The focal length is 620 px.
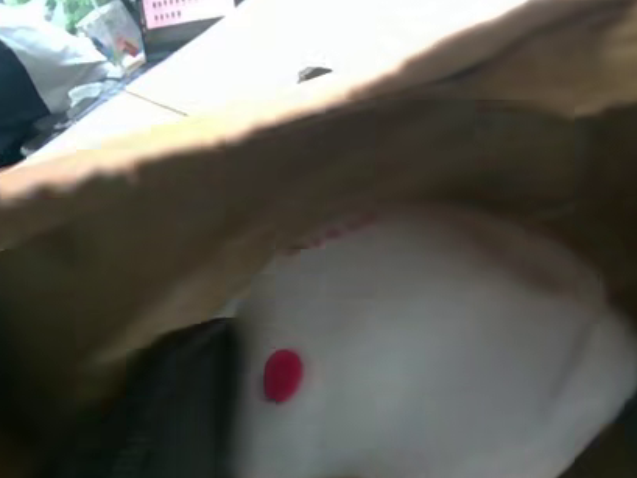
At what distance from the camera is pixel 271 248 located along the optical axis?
0.303 ft

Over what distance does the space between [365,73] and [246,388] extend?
0.051 metres

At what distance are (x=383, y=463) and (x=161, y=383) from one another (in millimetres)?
31

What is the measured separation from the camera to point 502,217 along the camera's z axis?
0.094 m

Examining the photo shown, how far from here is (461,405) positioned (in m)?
0.080

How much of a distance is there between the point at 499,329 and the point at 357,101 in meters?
0.041

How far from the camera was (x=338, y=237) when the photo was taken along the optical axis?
9.5cm

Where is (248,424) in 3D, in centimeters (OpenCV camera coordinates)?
(-1.0, 2.6, 8.7)

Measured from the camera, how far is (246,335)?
9.3 cm

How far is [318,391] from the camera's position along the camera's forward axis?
8.4 cm

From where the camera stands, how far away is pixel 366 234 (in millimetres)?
94

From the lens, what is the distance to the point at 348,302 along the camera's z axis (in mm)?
88

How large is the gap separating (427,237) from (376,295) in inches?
0.48

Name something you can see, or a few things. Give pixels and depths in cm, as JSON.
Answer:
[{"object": "white plush toy", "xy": [424, 382], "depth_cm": 8.1}]

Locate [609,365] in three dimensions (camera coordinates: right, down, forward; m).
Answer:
(0.041, 0.018, 0.082)
